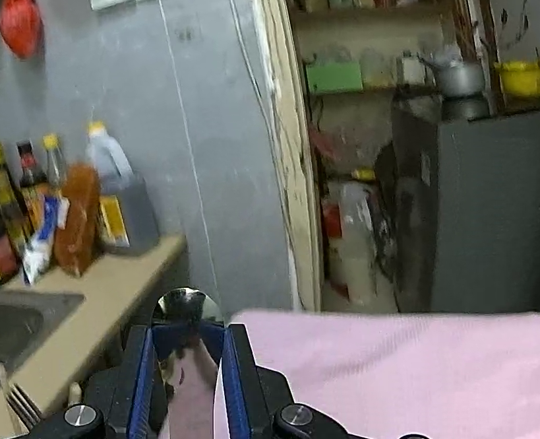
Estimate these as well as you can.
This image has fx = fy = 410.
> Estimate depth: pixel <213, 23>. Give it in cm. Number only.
62.7
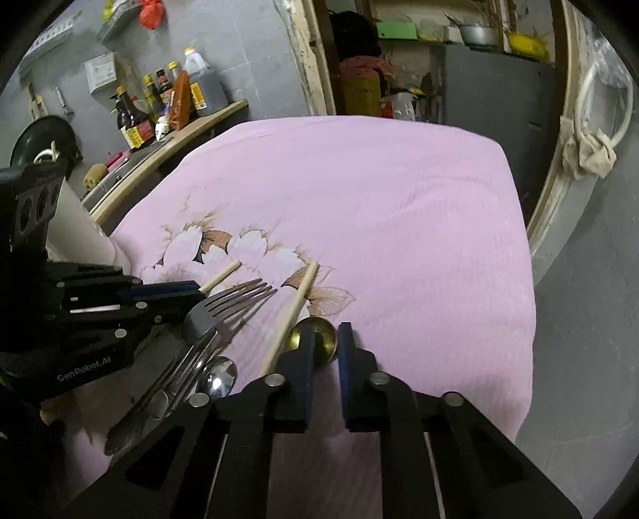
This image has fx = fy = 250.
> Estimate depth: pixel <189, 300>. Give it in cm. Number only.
14.2
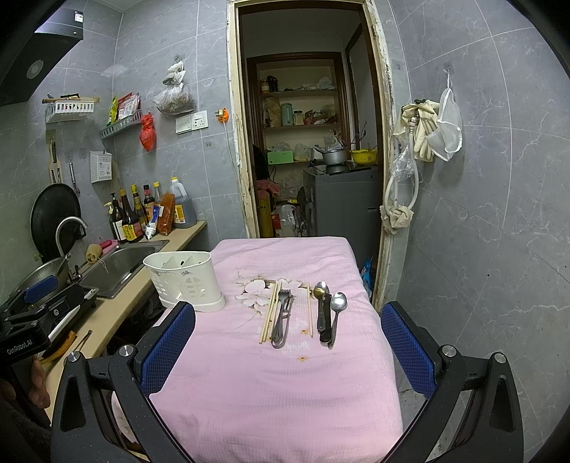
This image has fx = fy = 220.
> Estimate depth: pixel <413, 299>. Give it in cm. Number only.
98.8
